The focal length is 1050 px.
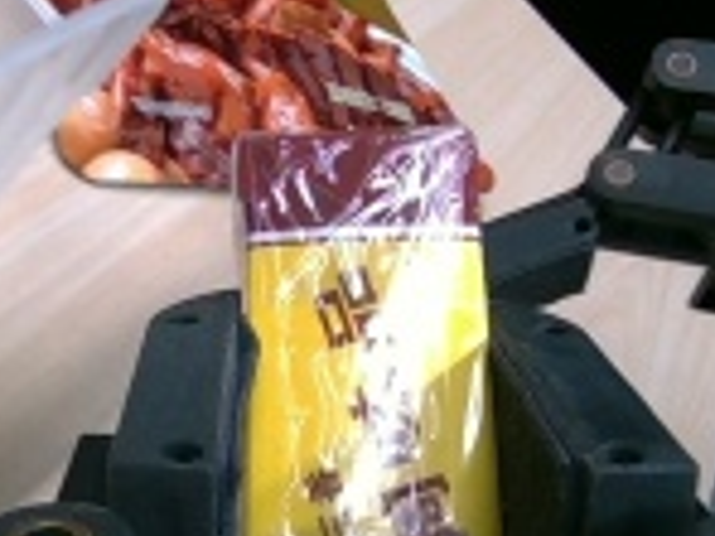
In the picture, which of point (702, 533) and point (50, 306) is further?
point (50, 306)

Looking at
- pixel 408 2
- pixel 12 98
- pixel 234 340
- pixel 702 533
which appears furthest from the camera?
pixel 408 2

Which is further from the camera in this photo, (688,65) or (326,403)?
(688,65)

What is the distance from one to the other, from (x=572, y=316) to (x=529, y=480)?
29.1cm

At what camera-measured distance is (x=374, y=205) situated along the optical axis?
119mm

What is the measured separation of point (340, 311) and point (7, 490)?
0.409ft

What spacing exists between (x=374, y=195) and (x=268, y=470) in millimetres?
34

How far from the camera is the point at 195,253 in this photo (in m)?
0.279

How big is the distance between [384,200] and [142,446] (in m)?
0.047

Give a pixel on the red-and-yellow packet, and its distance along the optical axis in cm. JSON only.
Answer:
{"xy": [369, 461], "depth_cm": 10.4}

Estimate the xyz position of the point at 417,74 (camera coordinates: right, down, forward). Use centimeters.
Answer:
(2.1, -6.9, 39.2)

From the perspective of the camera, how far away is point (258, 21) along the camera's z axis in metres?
0.338

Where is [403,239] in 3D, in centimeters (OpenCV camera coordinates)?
(0.5, -0.3, 11.7)

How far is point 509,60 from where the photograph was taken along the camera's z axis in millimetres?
458

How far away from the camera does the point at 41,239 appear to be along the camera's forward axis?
25.0cm

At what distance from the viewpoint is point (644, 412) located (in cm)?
9.1

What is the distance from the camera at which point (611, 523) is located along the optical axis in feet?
0.267

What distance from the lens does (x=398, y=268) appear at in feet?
0.376
